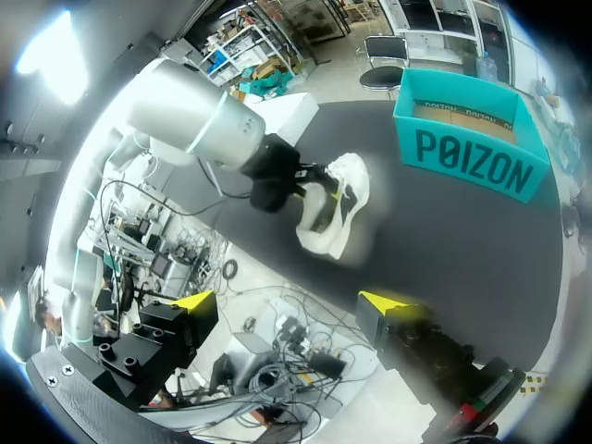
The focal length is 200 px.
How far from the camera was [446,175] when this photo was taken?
1.186 ft

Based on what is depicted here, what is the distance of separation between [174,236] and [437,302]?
3128mm

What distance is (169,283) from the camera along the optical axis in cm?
175.2

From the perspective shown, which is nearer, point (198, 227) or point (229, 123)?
point (229, 123)

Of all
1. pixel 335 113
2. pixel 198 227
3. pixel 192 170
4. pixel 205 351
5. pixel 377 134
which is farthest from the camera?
pixel 198 227

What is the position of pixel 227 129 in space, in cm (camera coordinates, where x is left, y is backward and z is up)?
(7.5, -20.6, 11.3)

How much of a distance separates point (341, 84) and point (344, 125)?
2271 millimetres

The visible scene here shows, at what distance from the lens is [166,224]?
3026 mm

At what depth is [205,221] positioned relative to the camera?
826mm

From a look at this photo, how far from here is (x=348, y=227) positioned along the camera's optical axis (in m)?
0.433

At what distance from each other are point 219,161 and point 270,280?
1.296 meters

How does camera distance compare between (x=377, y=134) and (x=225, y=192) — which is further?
(x=225, y=192)

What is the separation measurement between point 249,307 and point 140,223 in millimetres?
2828

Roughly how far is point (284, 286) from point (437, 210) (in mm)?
1160

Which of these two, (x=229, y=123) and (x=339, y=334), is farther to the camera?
(x=339, y=334)

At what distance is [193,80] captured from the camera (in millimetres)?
162

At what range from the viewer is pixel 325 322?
1.001m

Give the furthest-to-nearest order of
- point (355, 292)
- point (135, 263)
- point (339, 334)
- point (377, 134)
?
1. point (135, 263)
2. point (339, 334)
3. point (377, 134)
4. point (355, 292)

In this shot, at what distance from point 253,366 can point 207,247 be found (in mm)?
1419

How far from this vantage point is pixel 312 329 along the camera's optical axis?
3.308 ft

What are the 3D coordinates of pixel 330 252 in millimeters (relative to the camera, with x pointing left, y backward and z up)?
(-91, -426, -62)

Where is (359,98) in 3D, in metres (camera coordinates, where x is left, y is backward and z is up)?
(-0.818, -1.843, 1.474)

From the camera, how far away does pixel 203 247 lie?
1.998 metres
